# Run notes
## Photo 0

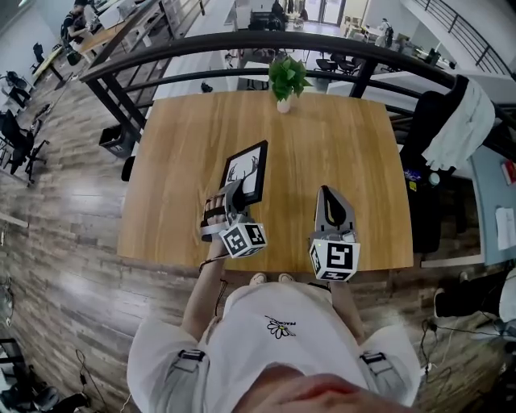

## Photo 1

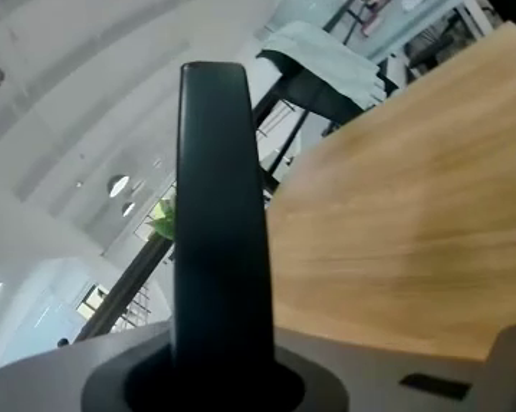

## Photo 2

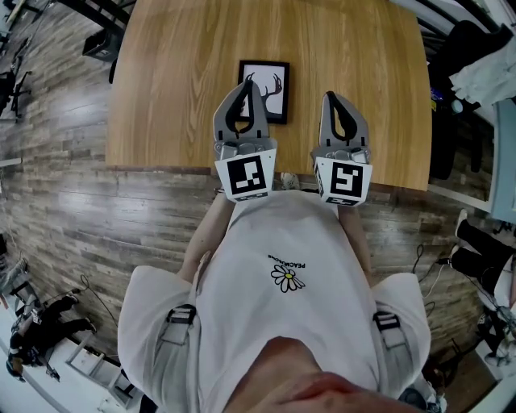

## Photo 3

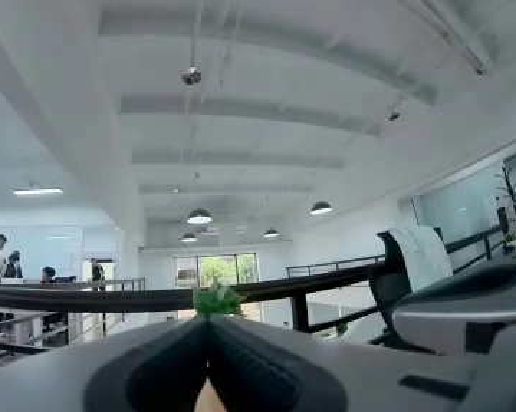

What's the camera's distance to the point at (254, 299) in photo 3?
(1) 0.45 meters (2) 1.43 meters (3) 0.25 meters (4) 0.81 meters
(4)
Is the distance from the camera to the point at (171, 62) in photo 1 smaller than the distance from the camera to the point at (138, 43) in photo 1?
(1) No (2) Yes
(1)
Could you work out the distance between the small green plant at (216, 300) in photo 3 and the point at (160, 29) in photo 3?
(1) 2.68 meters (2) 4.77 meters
(1)
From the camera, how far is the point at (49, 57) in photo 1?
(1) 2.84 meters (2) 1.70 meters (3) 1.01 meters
(2)
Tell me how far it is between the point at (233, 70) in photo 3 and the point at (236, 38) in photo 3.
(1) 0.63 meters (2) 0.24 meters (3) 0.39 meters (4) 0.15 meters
(1)
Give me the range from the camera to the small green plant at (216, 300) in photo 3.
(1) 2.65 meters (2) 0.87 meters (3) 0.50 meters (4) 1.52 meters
(3)
